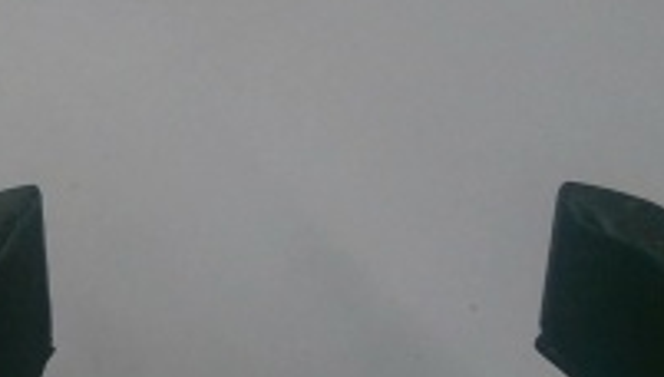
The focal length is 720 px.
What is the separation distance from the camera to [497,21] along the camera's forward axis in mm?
285

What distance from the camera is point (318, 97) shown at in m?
0.23

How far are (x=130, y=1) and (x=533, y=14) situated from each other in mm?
158

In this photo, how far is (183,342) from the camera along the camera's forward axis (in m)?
0.17

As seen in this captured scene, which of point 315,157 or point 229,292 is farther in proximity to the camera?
point 315,157

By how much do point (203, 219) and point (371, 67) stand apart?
0.09 m

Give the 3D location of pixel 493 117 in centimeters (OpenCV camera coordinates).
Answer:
(5.3, -2.4, 24.9)

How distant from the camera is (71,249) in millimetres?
171

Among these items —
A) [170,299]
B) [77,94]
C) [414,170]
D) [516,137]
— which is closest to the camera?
[170,299]

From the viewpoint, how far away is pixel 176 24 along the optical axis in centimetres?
23.1

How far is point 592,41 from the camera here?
29.5 cm

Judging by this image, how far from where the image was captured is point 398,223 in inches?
8.20

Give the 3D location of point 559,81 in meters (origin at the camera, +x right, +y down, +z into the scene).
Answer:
(0.081, -0.039, 0.273)

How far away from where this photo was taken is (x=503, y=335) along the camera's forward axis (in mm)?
196

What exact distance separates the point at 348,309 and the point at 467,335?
0.03 m

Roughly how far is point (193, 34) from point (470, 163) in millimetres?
98

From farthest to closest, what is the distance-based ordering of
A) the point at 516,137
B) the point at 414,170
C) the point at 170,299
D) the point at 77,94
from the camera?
the point at 516,137 > the point at 414,170 > the point at 77,94 > the point at 170,299

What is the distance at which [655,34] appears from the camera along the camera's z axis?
1.020 ft

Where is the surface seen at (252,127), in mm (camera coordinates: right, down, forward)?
(-24, -18, 213)

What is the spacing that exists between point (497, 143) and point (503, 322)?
2.60 inches

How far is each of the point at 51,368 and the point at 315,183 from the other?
89 millimetres

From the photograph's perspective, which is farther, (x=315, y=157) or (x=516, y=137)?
(x=516, y=137)

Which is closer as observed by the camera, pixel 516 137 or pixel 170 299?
pixel 170 299
